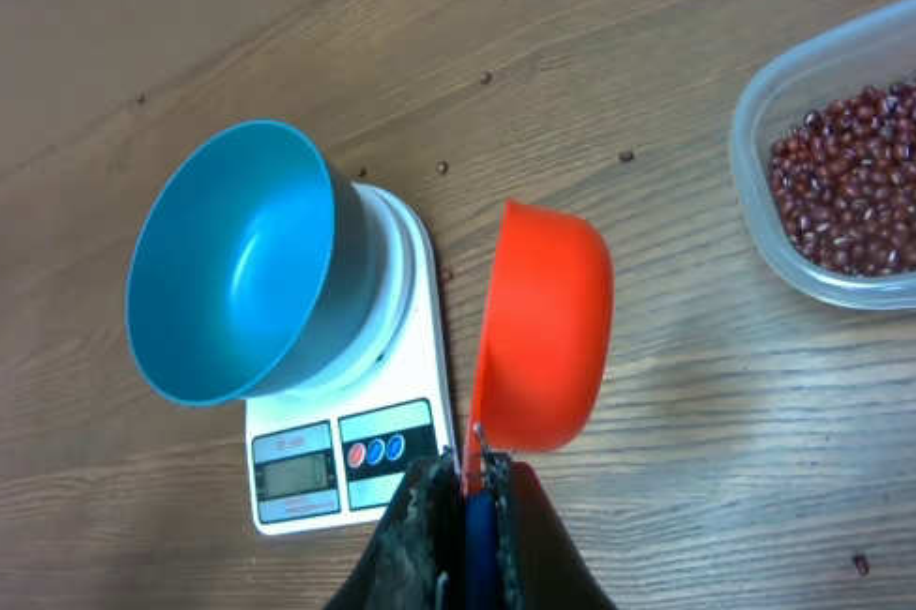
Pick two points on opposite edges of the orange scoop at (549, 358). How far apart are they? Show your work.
True size: about 2.7 cm
Edge pixels: (479, 347), (603, 367)
Apparent size = sqrt((603 - 479)^2 + (367 - 347)^2) = 126 px
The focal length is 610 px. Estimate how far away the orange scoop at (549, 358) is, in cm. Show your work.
Depth = focal length * true size / apparent size = 610 * 2.7 / 126 = 13.1 cm
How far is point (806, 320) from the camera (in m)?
0.292
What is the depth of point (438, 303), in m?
0.376
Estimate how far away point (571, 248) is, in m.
0.134
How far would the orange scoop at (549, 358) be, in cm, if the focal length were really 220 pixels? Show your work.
Depth = focal length * true size / apparent size = 220 * 2.7 / 126 = 4.7 cm
